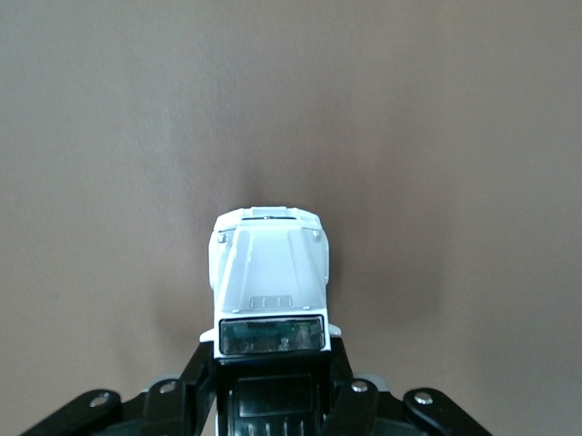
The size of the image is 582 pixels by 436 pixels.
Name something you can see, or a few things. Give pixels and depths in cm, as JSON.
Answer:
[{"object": "jeep", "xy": [268, 273], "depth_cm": 13.7}]

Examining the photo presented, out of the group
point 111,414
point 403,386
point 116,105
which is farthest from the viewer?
point 403,386

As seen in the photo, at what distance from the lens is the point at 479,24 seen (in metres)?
0.17

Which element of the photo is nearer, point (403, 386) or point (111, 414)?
point (111, 414)

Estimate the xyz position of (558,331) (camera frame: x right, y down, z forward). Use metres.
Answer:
(0.144, 0.060, 0.190)

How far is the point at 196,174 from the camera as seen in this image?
16.4cm

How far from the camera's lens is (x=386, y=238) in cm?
17.5

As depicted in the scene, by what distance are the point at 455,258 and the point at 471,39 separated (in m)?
0.11

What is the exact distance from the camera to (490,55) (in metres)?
0.17

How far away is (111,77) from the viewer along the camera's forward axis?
15.5 centimetres

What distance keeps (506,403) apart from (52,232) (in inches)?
9.85

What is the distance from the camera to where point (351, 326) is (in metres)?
0.18

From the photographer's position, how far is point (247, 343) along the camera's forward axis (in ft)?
0.43

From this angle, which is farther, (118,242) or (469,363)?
(469,363)

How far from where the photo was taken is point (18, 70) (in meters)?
0.15

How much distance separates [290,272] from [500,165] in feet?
0.40

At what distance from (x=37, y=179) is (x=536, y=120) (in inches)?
9.43

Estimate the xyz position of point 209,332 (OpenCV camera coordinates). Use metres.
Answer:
(-0.037, 0.048, 0.153)
